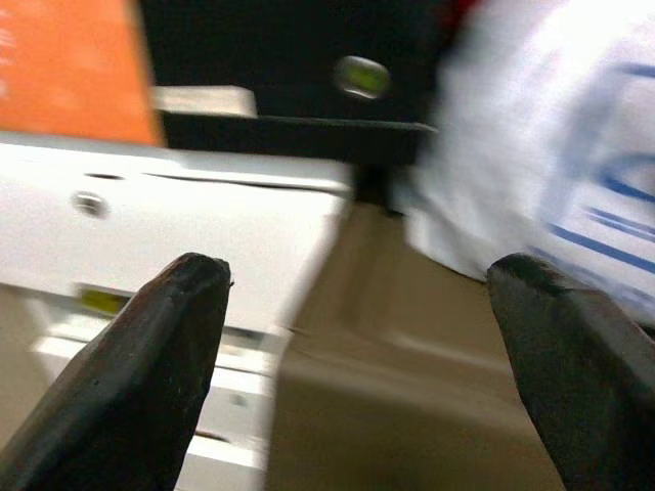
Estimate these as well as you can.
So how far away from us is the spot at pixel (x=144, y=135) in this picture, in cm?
32.0 cm
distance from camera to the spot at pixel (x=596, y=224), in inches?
9.4 in
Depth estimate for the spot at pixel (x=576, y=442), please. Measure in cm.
6.8 cm
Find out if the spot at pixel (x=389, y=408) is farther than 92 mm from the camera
Yes
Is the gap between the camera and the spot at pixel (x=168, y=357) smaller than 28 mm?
No
